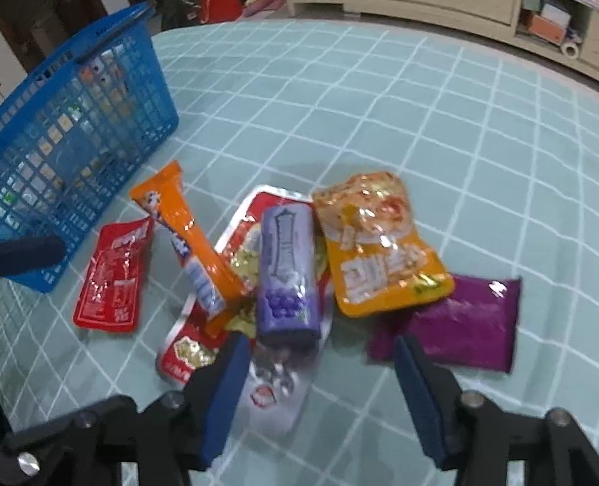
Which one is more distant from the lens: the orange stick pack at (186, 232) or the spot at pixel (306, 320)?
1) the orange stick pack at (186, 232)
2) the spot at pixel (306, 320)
1
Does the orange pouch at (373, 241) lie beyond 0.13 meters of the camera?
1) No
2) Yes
2
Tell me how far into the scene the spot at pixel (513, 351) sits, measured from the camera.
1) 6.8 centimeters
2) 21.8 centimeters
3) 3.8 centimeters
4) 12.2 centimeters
4
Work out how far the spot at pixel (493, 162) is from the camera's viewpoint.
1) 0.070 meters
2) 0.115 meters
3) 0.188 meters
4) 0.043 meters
3
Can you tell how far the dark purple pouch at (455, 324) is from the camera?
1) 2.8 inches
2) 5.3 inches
2
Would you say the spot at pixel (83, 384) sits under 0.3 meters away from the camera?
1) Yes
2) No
1
